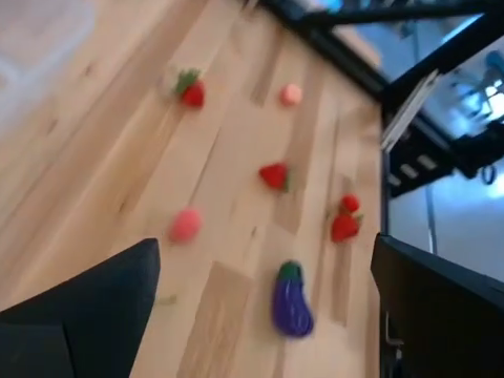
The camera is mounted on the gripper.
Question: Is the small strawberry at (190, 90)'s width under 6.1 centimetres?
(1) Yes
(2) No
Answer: 1

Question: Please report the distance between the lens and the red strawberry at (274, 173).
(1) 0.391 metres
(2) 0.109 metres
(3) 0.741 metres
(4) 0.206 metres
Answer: 1

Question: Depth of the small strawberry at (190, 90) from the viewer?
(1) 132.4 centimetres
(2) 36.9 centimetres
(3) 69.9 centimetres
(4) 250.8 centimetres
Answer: 2

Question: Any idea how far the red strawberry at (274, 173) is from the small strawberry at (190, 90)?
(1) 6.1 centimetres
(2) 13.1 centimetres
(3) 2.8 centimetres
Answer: 2

